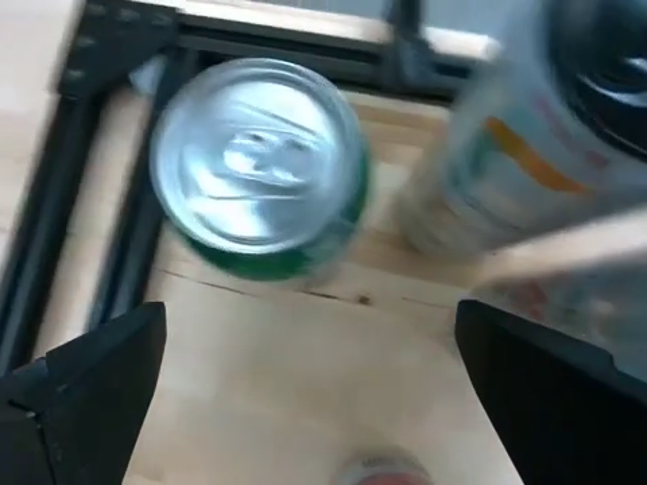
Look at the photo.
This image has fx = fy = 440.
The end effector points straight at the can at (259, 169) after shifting 15 mm left and 33 mm up.
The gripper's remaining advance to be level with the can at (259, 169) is 34 mm.
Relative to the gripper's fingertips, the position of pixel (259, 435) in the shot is lower.
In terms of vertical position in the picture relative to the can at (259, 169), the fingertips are further down.
